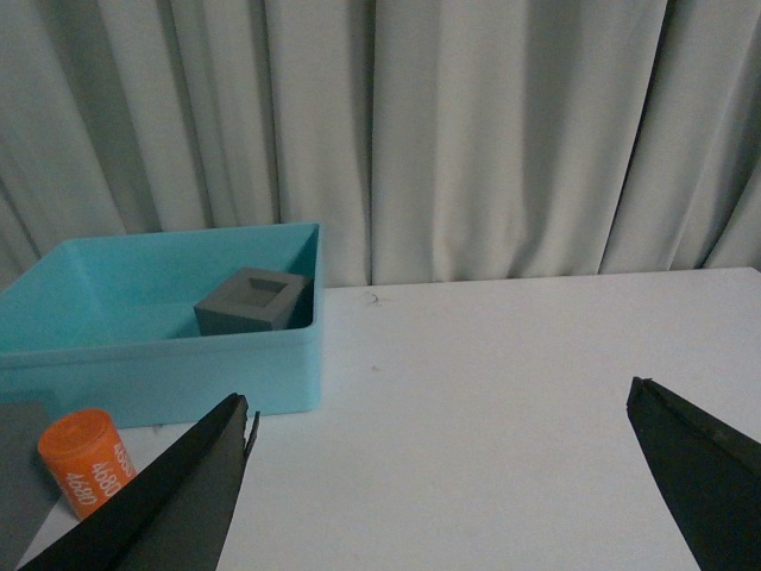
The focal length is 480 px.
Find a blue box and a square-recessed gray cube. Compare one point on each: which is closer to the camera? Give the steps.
Blue box: pixel (99, 327), depth ≈ 59.5 cm
Square-recessed gray cube: pixel (257, 300), depth ≈ 49.6 cm
Depths: 49.6 < 59.5
Closer to the camera: square-recessed gray cube
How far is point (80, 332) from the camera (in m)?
0.574
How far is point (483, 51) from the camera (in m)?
0.506
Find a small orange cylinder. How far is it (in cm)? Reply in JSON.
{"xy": [80, 446], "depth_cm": 32.4}
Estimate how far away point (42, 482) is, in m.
0.367
